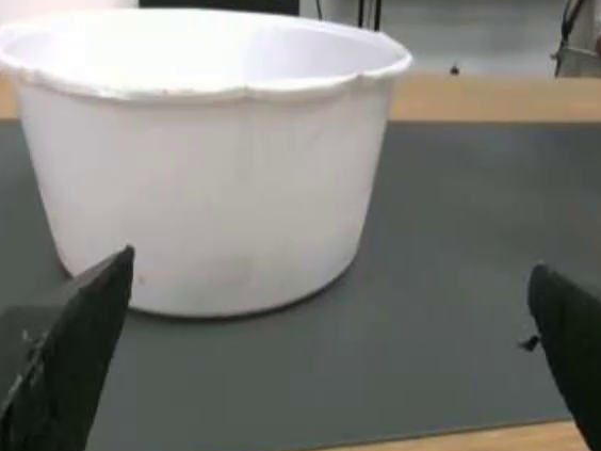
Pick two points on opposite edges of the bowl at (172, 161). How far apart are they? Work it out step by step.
Actual size ≈ 18.0 cm
Endpoints: (28, 152), (375, 175)
Apparent size = √((375 − 28)² + (175 − 152)²) = 348 px
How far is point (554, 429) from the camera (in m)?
0.222
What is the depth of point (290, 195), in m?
0.252
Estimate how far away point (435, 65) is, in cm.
298.1
